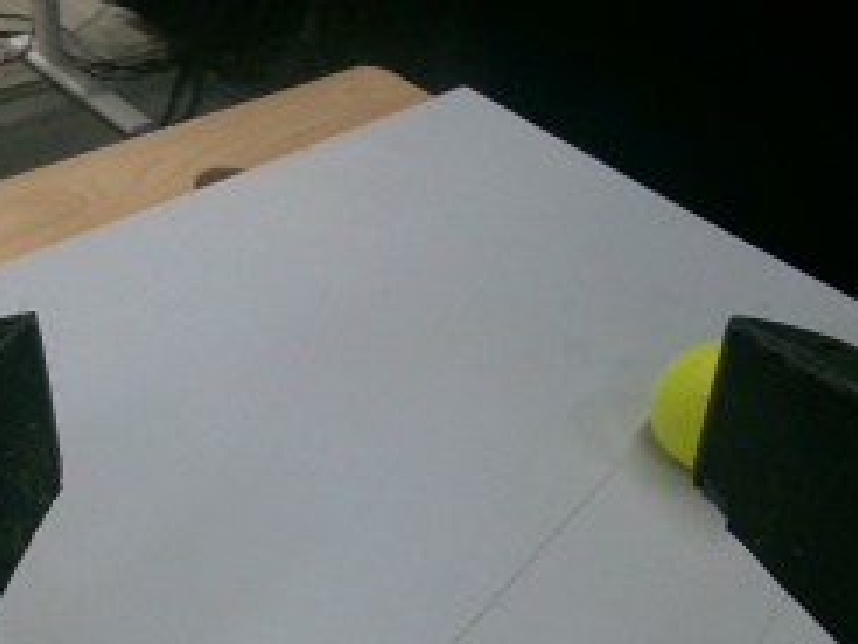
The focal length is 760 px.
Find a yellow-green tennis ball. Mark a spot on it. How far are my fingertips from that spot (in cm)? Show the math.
Where the fingertips would meet: pixel (362, 387), depth ≈ 10.8 cm
Yellow-green tennis ball: pixel (681, 386), depth ≈ 36.0 cm
Ahead = object depth − fingertip depth = 36.0 − 10.8 = 25.2 cm
Right of the fingertips ≈ 16.3 cm
Down from the fingertips ≈ -1.2 cm
Straight-line distance = √(ahead² + right² + down²) = √(25.2² + 16.3² + (-1.2)²) = 30.0 cm
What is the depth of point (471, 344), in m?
0.424
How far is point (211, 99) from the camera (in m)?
1.951
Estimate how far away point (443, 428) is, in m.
0.378
